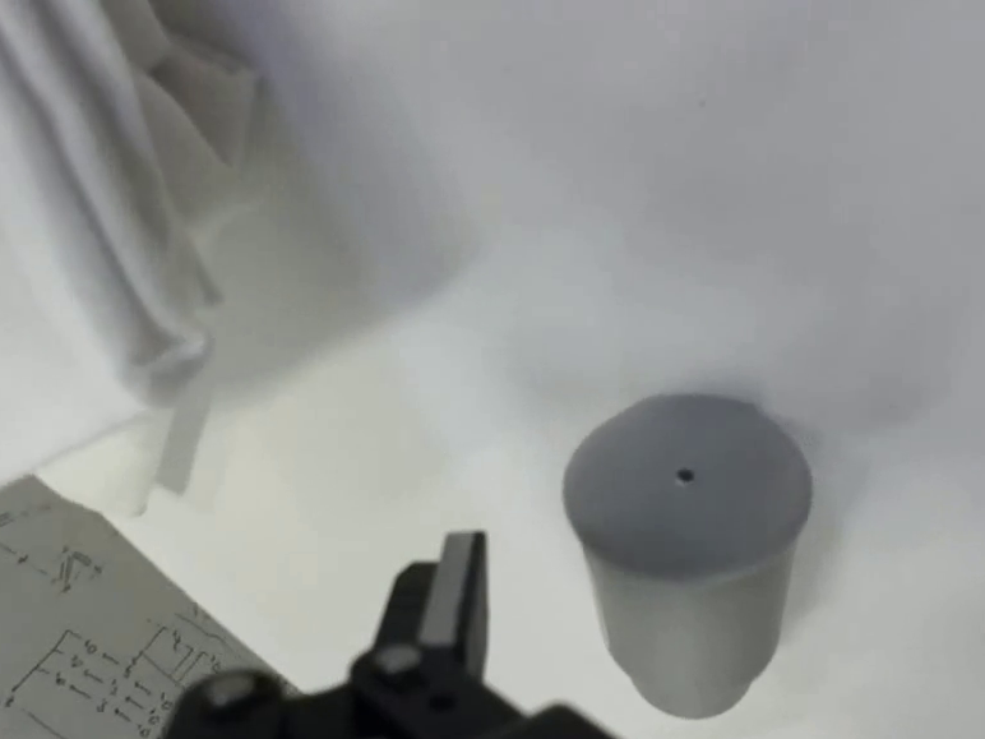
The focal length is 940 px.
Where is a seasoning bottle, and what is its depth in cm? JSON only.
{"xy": [687, 530], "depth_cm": 16.6}
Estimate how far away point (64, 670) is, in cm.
129.6
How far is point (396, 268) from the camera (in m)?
0.192
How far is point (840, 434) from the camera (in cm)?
18.8
